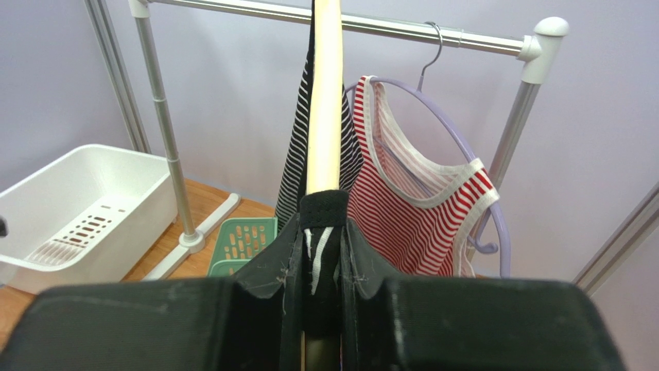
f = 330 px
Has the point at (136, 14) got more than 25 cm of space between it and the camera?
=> Yes
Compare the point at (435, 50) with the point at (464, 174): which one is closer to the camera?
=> The point at (464, 174)
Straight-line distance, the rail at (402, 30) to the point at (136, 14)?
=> 38.5 cm
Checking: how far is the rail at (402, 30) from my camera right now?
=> 37.5 cm
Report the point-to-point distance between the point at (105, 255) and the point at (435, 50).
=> 71.5 cm
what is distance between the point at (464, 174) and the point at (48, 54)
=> 88.5 cm
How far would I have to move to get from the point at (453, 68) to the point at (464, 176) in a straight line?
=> 30.8 cm
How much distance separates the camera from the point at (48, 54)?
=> 72.0 cm
